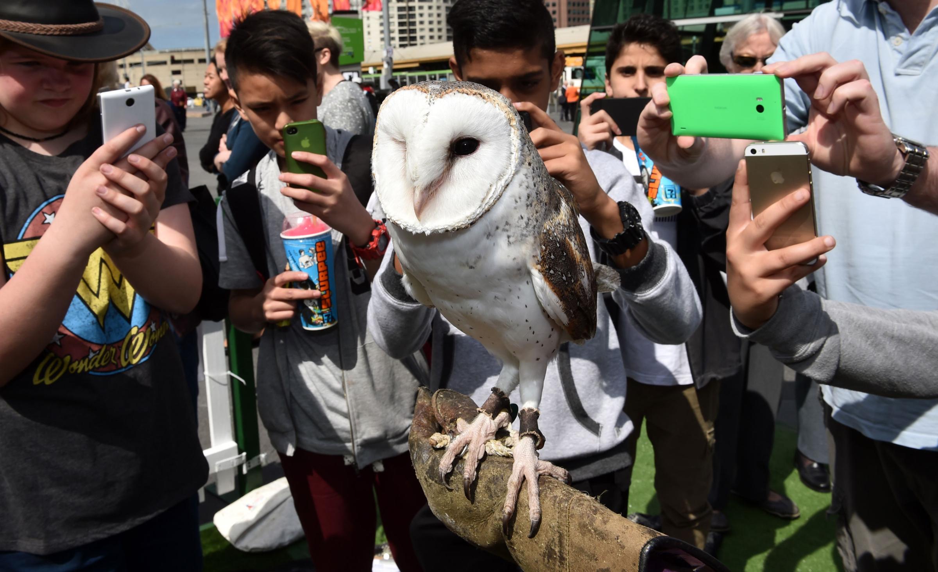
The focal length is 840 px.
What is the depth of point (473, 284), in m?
0.818
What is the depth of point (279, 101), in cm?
132.7
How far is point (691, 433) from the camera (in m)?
1.532
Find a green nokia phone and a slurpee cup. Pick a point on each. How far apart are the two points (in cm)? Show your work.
Green nokia phone: at (728, 106), depth ≈ 83.2 cm
Slurpee cup: at (313, 263), depth ≈ 120.2 cm
Difference in the image plane ≈ 49.8 cm
Depth difference = 120.2 - 83.2 = 37.0 cm
Distance = √(difference in the image plane² + depth difference²) = √(49.8² + 37.0²) = 62.0 cm
